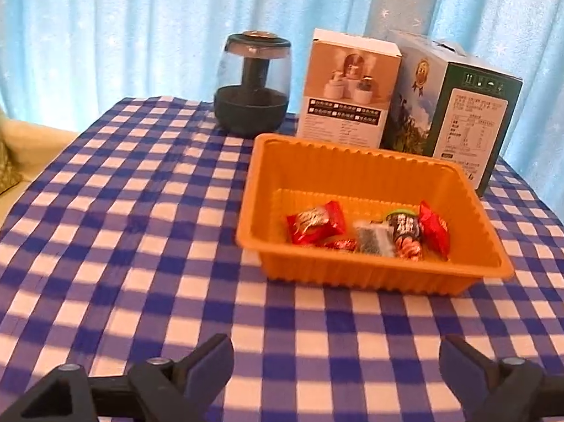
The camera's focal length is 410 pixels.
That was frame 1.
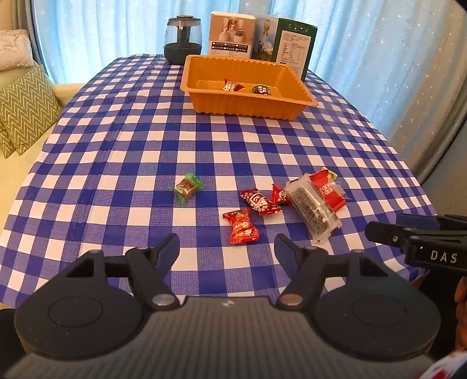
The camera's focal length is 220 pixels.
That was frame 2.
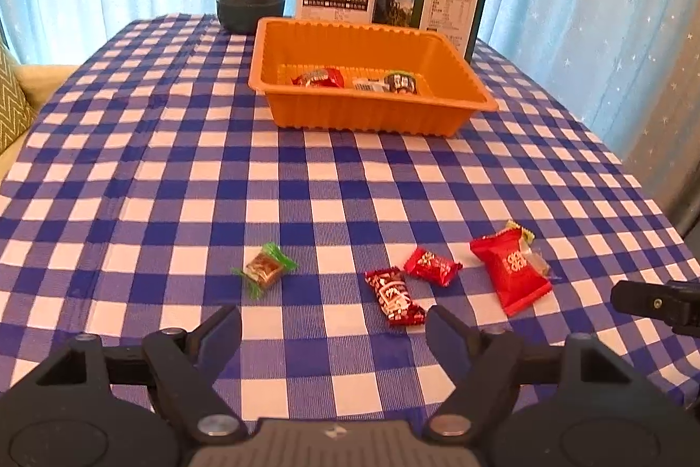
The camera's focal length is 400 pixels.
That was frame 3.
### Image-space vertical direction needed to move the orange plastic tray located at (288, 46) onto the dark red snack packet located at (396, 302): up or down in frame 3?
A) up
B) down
B) down

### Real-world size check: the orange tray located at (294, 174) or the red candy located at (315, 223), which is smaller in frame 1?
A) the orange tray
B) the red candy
B) the red candy

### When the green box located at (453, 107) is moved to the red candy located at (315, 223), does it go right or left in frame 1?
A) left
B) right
A) left

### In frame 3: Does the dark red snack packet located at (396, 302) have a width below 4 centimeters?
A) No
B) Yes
B) Yes

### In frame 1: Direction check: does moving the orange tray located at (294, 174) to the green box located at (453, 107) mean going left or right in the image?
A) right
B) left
A) right

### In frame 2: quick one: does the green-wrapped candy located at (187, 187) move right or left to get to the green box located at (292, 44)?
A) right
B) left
A) right

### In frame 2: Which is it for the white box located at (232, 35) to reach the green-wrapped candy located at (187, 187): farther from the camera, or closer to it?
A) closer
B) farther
A) closer

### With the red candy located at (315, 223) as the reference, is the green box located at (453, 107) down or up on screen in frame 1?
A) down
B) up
B) up

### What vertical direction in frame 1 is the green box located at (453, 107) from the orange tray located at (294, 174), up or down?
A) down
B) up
B) up

